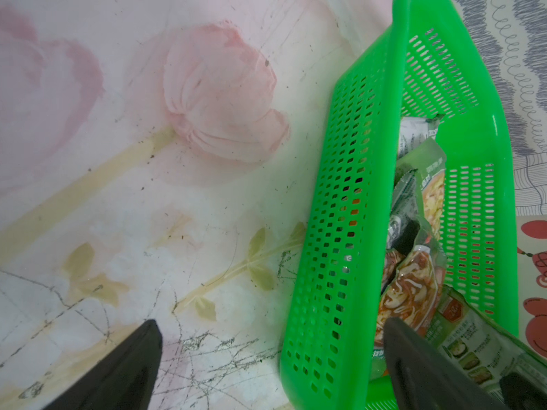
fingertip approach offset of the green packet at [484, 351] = 58 millimetres
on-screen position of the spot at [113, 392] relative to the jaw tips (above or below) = Below
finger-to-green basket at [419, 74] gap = 290 millimetres
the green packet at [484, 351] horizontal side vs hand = Right
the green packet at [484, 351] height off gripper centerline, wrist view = 106 millimetres down
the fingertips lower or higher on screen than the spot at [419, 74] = Lower
